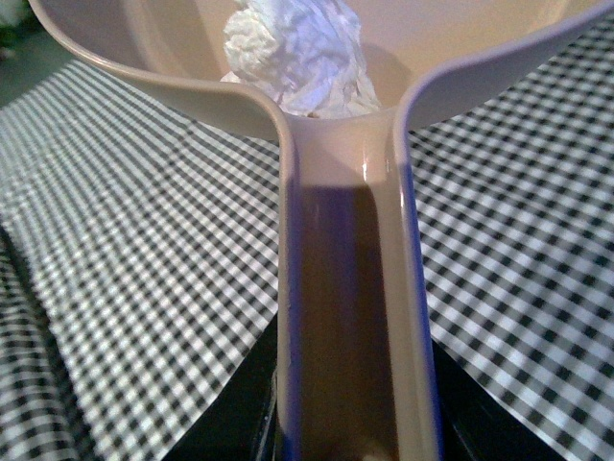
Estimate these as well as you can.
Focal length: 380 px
* **the handle @ (350, 289) or the trash @ (299, 57) nearer camera:** the handle
* **the surface at (132, 165) distance to camera:** 65.2 cm
* **less depth (the surface at (470, 37) vs the surface at (58, 285)):** the surface at (470, 37)
* **nearest to cam (the surface at (431, 190)|the surface at (32, 221)):** the surface at (431, 190)
* **depth reading for the surface at (40, 268):** 56.2 cm
* **distance camera to the surface at (268, 423):** 7.0 cm
